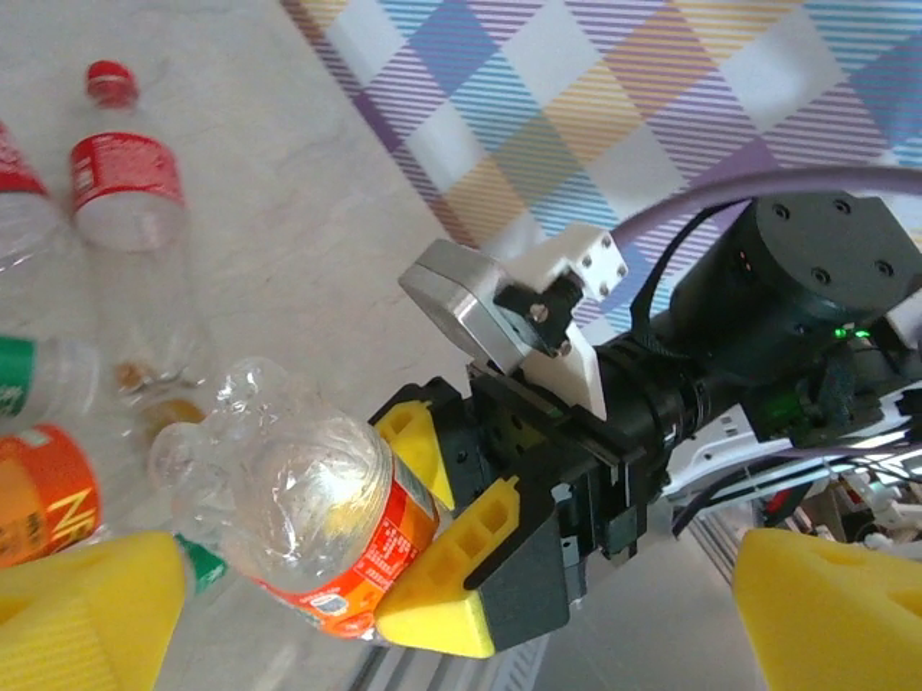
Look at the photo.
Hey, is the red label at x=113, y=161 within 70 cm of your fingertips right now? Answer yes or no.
Yes
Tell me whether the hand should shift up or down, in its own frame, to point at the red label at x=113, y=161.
Up
